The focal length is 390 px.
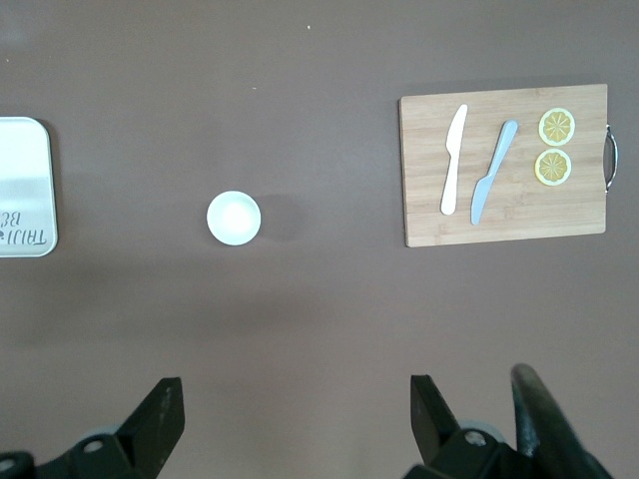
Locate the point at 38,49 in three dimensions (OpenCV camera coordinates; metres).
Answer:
(-0.442, -0.299, 0.598)

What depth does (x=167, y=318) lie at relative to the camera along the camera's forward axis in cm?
64.4

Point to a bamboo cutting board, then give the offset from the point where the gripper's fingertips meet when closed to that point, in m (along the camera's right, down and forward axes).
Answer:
[504, 225], offset (0.310, -0.086, 0.465)

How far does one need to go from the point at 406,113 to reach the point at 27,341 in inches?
28.76

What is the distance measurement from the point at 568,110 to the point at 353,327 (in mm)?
494

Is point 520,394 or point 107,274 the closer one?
point 520,394

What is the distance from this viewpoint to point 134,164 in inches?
24.35

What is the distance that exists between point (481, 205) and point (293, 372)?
1.373 feet

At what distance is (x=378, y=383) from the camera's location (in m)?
0.662

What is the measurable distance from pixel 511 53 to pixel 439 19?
0.128 metres

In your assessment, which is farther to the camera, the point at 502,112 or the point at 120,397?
the point at 120,397

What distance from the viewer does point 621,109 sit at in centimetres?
62.4

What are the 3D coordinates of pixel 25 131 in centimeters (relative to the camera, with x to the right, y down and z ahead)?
(-46.8, -17.4, 60.4)

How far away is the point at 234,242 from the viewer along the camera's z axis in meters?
0.560

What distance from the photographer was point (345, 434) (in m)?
0.670

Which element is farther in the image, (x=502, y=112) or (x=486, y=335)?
(x=486, y=335)

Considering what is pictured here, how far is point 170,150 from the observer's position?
0.618m

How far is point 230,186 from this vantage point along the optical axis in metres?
0.625
